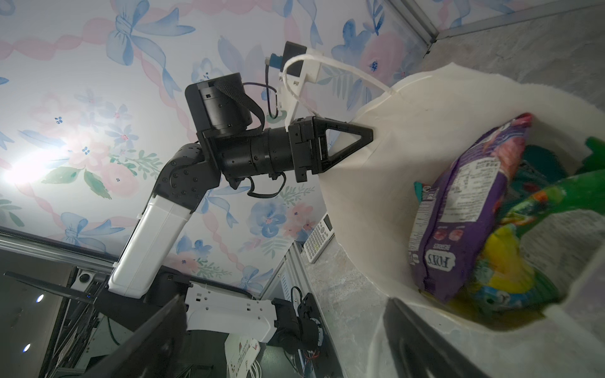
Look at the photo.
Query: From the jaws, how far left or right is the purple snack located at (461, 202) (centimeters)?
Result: Relative to the jaws, the side-to-side position of the purple snack located at (461, 202) is 16.8 cm to the right.
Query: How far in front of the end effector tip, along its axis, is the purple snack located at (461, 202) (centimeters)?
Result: The forward distance from the fingertips along the approach axis to the purple snack located at (461, 202) is 11.9 cm.
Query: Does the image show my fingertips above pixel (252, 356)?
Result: Yes.
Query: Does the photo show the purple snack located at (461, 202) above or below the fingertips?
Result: In the photo, the purple snack located at (461, 202) is above the fingertips.
